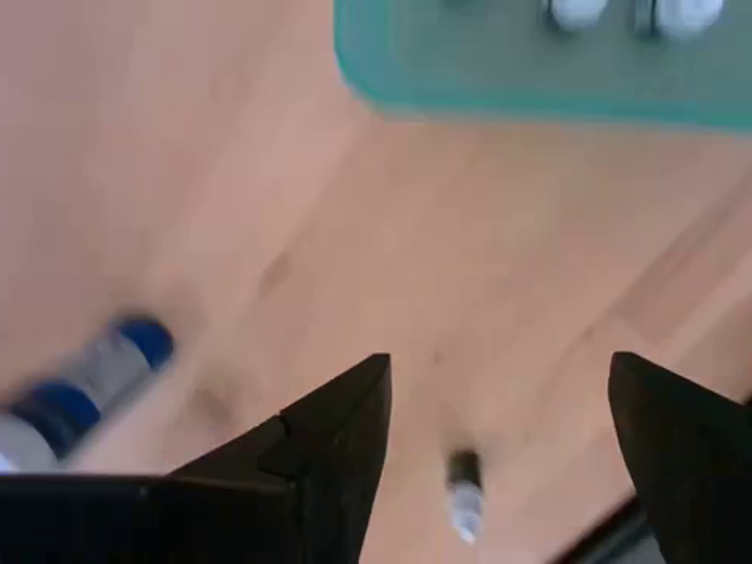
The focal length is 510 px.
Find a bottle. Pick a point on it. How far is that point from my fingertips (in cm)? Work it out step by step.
Where the fingertips would meet: at (485, 376), depth ≈ 11.0 cm
Bottle: at (32, 431), depth ≈ 17.5 cm
Forward = object depth − fingertip depth = 17.5 − 11.0 = 6.5 cm
Right of the fingertips ≈ -15.2 cm
Down from the fingertips ≈ 3.1 cm
Distance = √(forward² + right² + down²) = √(6.5² + (-15.2)² + 3.1²) = 16.8 cm
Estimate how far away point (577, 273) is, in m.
0.238
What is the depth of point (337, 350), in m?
0.255
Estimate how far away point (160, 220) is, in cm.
23.1
